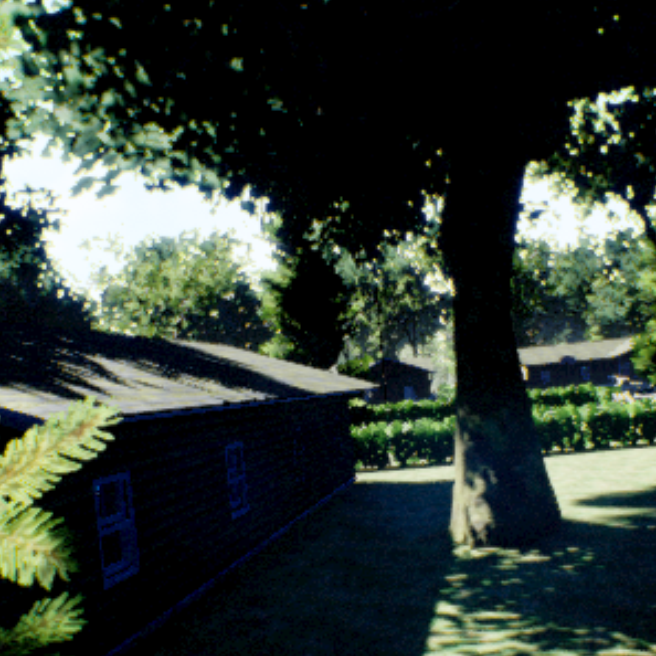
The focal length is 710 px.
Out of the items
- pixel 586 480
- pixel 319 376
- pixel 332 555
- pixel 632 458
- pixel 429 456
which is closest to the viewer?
pixel 332 555

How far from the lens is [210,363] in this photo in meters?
19.0

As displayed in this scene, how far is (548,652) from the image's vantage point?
855cm

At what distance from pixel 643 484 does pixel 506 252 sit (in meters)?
9.13

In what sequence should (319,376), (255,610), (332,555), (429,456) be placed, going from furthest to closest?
(429,456) > (319,376) > (332,555) > (255,610)

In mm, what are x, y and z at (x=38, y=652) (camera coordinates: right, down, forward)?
(-3537, 3996, 8366)

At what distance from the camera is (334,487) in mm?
23789

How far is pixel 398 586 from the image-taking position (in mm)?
12203

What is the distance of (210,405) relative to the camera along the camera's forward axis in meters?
11.2

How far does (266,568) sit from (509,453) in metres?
5.78

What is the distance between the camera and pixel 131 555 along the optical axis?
10.8 m

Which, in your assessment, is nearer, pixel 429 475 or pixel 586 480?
pixel 586 480

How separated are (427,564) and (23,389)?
848 cm

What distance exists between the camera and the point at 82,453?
2095mm

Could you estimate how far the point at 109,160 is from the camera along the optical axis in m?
14.4

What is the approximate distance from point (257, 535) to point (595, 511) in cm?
839

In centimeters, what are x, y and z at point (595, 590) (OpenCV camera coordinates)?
(434, 427, 1083)

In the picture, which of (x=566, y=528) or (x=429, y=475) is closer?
(x=566, y=528)

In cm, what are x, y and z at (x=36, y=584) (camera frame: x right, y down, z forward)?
(-359, 319, 854)

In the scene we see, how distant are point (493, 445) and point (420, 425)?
15753mm

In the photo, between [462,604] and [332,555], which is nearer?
[462,604]

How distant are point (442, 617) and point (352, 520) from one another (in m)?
8.82

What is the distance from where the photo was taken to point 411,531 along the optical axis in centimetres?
1679
